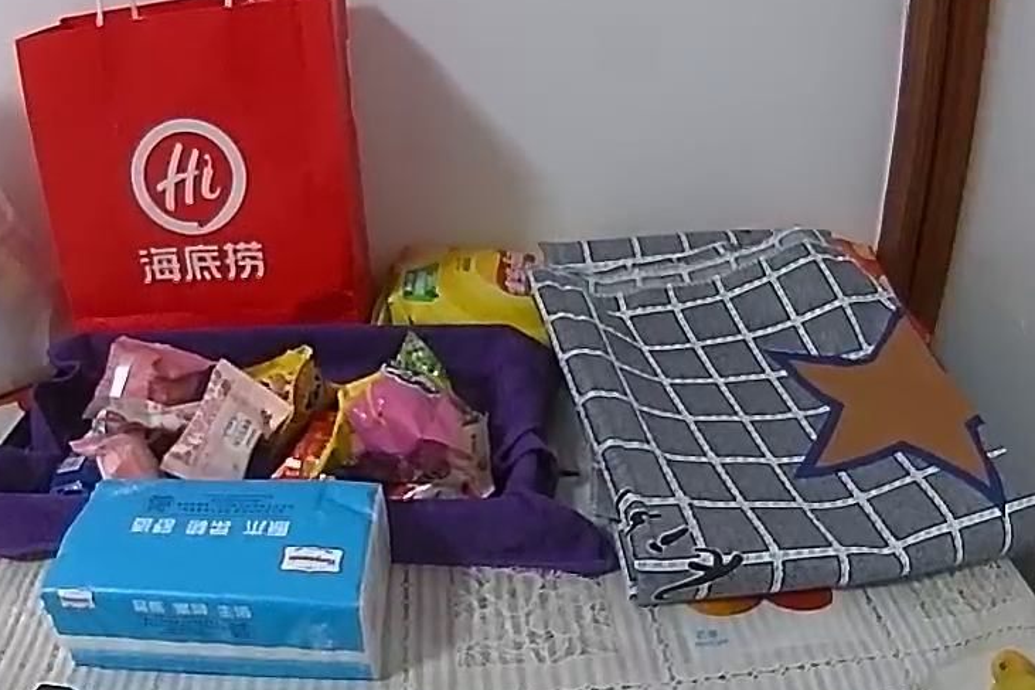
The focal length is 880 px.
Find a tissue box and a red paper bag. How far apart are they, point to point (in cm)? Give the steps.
Tissue box: at (264, 578), depth ≈ 36.9 cm
Red paper bag: at (193, 131), depth ≈ 53.8 cm
Gap across the image ≈ 28.6 cm
Depth gap = 53.8 - 36.9 = 16.9 cm
Straight-line distance = sqrt(gap across the image^2 + depth gap^2) = sqrt(28.6^2 + 16.9^2) = 33.2 cm
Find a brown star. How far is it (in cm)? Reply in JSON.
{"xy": [885, 398], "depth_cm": 52.1}
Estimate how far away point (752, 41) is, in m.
0.62
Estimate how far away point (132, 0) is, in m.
0.57
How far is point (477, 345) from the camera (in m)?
0.61
